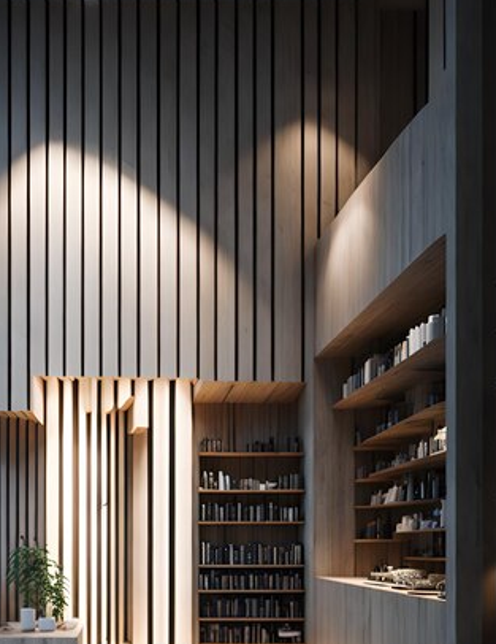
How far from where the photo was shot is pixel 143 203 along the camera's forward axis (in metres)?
13.3

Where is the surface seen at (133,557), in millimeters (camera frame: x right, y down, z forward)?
(-1434, 2961, 14753)

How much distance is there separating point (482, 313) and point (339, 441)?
17.5 feet

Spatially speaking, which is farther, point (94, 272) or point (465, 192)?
point (94, 272)

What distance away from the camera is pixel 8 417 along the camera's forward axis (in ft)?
47.8

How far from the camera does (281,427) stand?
1448 cm

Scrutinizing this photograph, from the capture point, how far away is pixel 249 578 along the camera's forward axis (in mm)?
13786

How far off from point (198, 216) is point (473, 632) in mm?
6849

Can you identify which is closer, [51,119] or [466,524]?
[466,524]

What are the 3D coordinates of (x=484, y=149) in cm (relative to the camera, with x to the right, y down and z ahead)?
(159, -115, 812)

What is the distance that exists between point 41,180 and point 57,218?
46cm

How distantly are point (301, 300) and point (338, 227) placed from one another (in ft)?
5.18

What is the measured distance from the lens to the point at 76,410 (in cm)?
1404

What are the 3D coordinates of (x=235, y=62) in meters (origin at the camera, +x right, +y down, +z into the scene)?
(-0.15, -2.92, 13.54)

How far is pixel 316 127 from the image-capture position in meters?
13.5

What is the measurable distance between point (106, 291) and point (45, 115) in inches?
82.5

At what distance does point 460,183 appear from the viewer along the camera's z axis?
794 cm

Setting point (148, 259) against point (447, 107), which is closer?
point (447, 107)

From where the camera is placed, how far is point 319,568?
12.9 meters

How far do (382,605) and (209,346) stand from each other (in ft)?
14.1

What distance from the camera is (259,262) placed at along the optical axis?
13359 millimetres
